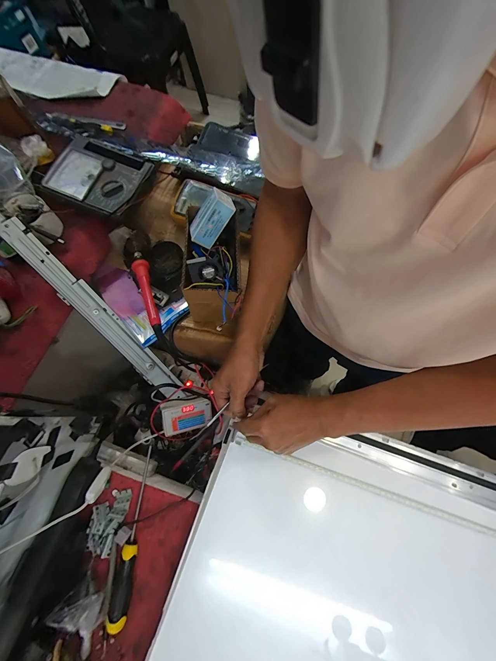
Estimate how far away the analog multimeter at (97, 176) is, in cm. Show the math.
Opposite edges: (54, 162), (136, 194)
Real size parallel to the image plane: about 15.3 cm
Size in the image = sqrt((136 - 54)^2 + (194 - 162)^2) = 88 px
Focal length: about 280 px
Depth = focal length * real size / size in the image = 280 * 15.3 / 88 = 48.7 cm
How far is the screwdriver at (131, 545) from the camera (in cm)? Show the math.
Opposite edges: (149, 446), (114, 636)
Real size parallel to the image plane: about 29.9 cm
Size in the image = sqrt((149 - 114)^2 + (636 - 446)^2) = 193 px
Depth = focal length * real size / size in the image = 280 * 29.9 / 193 = 43.4 cm
